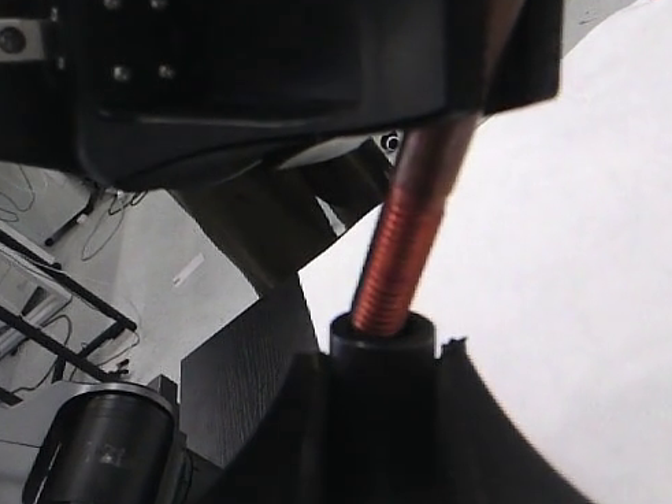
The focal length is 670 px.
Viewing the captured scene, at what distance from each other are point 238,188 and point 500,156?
63.9cm

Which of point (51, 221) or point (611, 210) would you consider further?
point (51, 221)

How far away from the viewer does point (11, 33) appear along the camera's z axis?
112mm

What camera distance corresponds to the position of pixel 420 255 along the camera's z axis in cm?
9.9

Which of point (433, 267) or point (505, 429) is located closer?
point (505, 429)

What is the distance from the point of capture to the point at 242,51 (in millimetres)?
95

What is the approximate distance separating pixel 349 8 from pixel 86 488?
0.36 metres

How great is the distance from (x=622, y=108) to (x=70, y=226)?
4.04m

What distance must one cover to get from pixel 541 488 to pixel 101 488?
1.168 feet

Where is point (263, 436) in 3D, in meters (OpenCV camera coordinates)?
(-0.009, 0.024, 0.092)

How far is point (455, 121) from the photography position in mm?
85

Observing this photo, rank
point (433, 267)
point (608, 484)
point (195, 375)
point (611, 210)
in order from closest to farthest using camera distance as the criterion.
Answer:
point (608, 484) < point (611, 210) < point (433, 267) < point (195, 375)

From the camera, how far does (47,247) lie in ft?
13.21

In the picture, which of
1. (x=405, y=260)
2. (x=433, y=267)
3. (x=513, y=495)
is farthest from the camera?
(x=433, y=267)

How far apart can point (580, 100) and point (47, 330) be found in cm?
321.0

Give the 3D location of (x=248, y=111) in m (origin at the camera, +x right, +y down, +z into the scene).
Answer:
(-0.013, -0.021, 0.098)

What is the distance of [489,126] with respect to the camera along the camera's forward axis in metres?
0.63

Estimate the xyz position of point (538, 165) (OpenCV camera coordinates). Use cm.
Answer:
(16.8, -7.2, 54.8)

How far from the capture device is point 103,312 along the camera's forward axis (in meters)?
2.81

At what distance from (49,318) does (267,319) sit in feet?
9.74

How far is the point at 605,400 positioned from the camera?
0.39 metres

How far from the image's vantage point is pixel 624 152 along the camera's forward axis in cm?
49.2

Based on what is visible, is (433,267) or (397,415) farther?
(433,267)
